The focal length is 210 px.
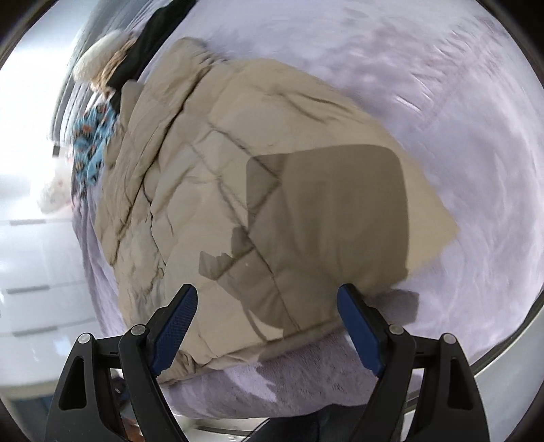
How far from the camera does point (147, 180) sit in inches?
12.60

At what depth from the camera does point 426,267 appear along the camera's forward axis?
0.10 m

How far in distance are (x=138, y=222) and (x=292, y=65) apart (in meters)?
0.35

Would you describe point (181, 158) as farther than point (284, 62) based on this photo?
Yes

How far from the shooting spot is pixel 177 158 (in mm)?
262

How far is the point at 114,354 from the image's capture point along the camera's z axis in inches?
2.12

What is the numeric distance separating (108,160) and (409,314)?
0.60 metres

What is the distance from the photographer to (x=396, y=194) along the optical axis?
100mm

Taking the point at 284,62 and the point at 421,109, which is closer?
the point at 421,109

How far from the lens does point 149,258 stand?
0.953ft

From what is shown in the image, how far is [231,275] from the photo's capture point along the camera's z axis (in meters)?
0.17

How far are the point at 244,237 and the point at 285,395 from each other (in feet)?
0.55

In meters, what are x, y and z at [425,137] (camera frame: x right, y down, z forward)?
(0.108, -0.063, 0.099)

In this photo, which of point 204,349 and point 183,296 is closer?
point 183,296

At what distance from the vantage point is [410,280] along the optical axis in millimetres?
107

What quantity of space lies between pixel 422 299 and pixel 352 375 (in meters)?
0.09

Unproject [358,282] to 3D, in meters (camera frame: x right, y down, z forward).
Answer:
(0.056, 0.031, 0.116)
